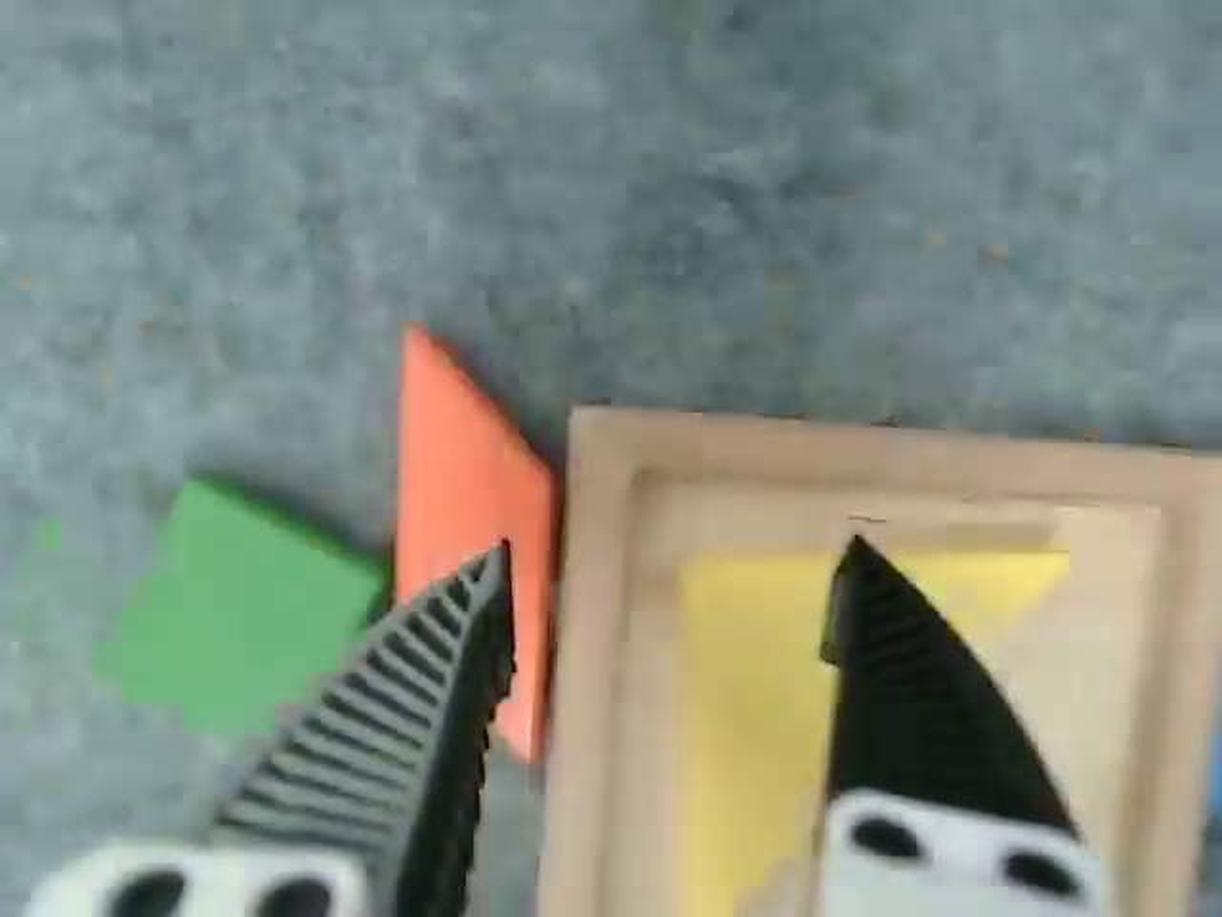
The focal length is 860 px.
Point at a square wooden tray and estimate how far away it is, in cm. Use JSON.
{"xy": [1110, 669], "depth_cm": 15.8}
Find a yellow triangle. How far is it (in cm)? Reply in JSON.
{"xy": [757, 688], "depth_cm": 15.6}
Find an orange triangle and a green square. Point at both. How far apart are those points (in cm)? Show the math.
Orange triangle: at (478, 488), depth ≈ 14.0 cm
Green square: at (252, 606), depth ≈ 14.0 cm
Offset in the image plane ≈ 4.1 cm
Depth offset = 14.0 - 14.0 = 0.0 cm
Distance = √(offset in the image plane² + depth offset²) = √(4.1² + 0.0²) = 4.1 cm
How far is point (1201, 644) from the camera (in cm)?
15.9
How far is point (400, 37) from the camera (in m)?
0.14
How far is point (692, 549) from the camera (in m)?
0.15
